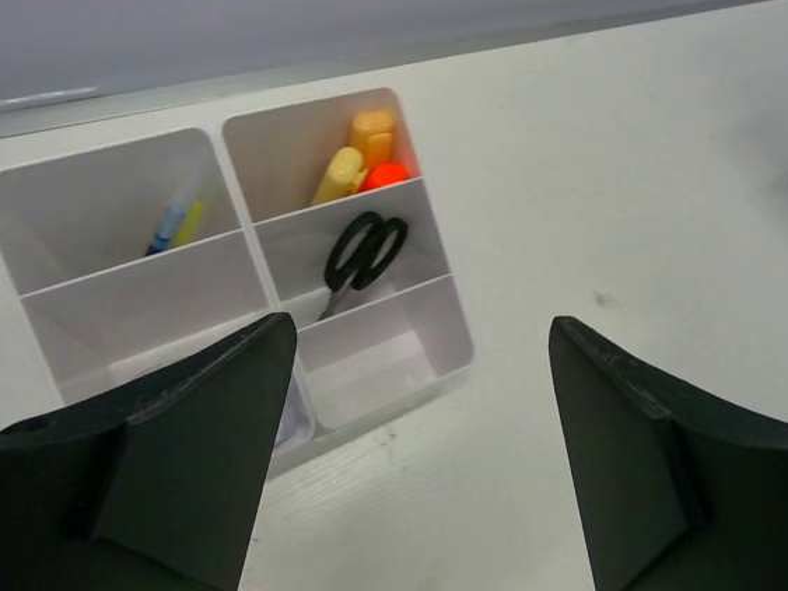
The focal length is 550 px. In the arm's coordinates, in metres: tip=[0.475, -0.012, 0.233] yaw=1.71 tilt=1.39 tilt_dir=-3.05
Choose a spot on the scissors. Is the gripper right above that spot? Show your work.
Scissors: at (361, 265)
Where the gripper would land: (350, 455)
Offset right in the image ≈ -0.007 m, ignoring height (the point only appears right of the landing spot because of the viewpoint)
Offset up in the image ≈ 0.095 m
Image right, in the arm's axes = (cos(yaw), sin(yaw)) = (cos(1.71), sin(1.71)) = (-0.139, 0.990)
Image up, in the arm's axes = (-sin(yaw), cos(yaw)) = (-0.990, -0.139)
Move = offset right * image right + offset up * image up = -0.007 * (-0.139, 0.990) + 0.095 * (-0.990, -0.139) = (-0.093, -0.020) m
Target = tip + move = (0.475, -0.012) + (-0.093, -0.020) = (0.382, -0.032) m
Distance to move = sqrt((-0.093)^2 + (-0.020)^2) = 0.095 m
Lined up (within 0.02 m)? 0.095 >= 0.02, so no
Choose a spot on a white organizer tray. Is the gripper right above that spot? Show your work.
White organizer tray: at (116, 314)
Where the gripper would land: (350, 455)
Offset right in the image ≈ -0.123 m
Offset up in the image ≈ 0.046 m
Image right, in the arm's axes = (cos(yaw), sin(yaw)) = (cos(1.71), sin(1.71)) = (-0.139, 0.990)
Image up, in the arm's axes = (-sin(yaw), cos(yaw)) = (-0.990, -0.139)
Move = offset right * image right + offset up * image up = -0.123 * (-0.139, 0.990) + 0.046 * (-0.990, -0.139) = (-0.028, -0.128) m
Target = tip + move = (0.475, -0.012) + (-0.028, -0.128) = (0.447, -0.140) m
Distance to move = sqrt((-0.028)^2 + (-0.128)^2) = 0.131 m
Lined up (within 0.02 m)? 0.131 >= 0.02, so no
